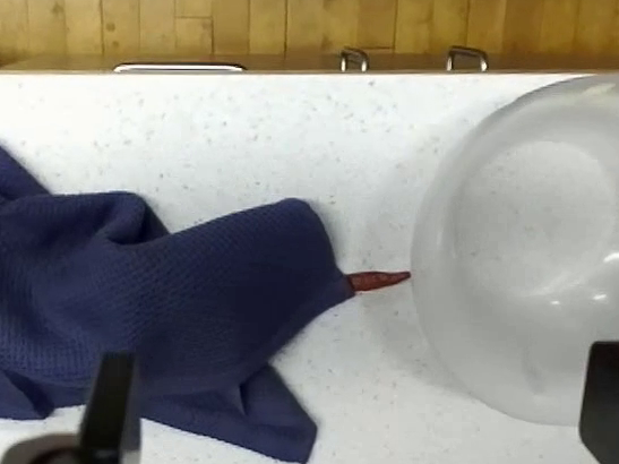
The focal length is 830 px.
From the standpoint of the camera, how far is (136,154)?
0.505 metres

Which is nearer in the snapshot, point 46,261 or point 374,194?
point 46,261

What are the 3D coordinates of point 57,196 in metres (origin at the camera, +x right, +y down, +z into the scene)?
(-0.149, -0.021, 0.479)

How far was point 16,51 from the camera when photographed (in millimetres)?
1306

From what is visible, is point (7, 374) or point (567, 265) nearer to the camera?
point (7, 374)

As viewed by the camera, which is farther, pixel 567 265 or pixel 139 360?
pixel 567 265

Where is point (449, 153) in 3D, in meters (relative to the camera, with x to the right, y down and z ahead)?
(0.085, -0.048, 0.535)

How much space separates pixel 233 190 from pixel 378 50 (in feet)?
3.029

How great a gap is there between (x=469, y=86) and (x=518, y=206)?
8.4 cm

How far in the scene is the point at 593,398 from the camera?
0.165 meters

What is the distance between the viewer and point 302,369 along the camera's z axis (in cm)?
55.9

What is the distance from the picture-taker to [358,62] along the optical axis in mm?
1359

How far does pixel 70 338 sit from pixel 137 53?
0.933m

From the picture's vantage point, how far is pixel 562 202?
554mm

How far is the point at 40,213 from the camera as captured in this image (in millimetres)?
471

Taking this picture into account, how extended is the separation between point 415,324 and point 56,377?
9.35 inches

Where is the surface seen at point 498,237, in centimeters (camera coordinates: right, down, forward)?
(11.9, 0.4, 55.4)

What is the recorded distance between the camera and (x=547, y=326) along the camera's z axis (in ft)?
1.843

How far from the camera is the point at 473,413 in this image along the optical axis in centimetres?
58.6

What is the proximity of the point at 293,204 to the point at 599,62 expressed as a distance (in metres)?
1.077

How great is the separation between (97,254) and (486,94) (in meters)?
0.254
